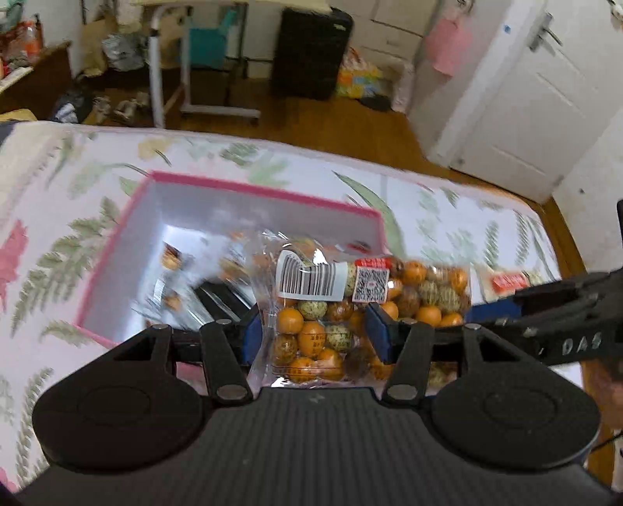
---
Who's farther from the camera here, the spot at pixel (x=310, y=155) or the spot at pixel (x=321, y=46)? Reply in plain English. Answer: Probably the spot at pixel (x=321, y=46).
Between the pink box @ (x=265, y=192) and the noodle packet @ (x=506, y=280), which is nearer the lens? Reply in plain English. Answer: It looks like the pink box is nearer.
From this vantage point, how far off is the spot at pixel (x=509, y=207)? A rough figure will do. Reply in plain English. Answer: It's about 60 centimeters away.
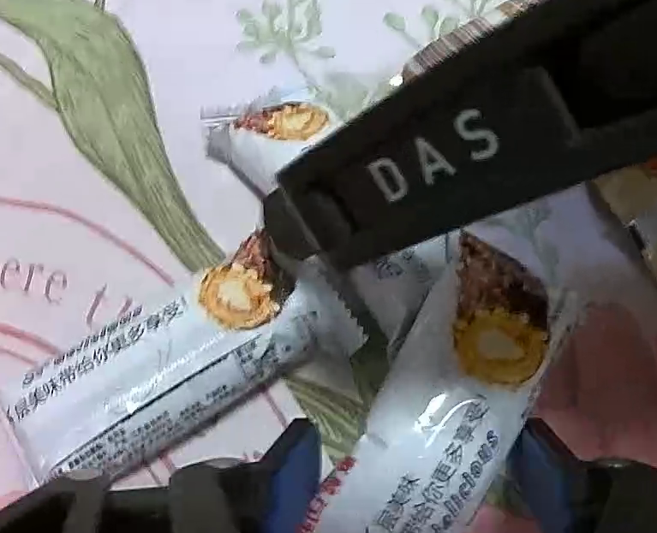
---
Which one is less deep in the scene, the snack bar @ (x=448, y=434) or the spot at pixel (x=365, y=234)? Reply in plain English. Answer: Should be the spot at pixel (x=365, y=234).
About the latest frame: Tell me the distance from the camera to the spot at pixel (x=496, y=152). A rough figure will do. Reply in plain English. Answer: The camera is 7 centimeters from the spot at pixel (x=496, y=152).
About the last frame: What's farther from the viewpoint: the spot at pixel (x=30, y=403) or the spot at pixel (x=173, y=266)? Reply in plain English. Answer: Probably the spot at pixel (x=173, y=266).
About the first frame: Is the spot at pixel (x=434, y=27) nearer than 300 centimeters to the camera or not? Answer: Yes.
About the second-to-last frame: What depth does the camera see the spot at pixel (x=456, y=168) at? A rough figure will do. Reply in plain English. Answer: It's about 144 centimeters away.
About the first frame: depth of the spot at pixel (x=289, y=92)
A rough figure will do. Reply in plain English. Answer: The camera is 148 centimeters from the spot at pixel (x=289, y=92).
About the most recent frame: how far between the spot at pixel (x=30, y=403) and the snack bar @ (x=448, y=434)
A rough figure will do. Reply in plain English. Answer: Around 11 centimeters, point to point.
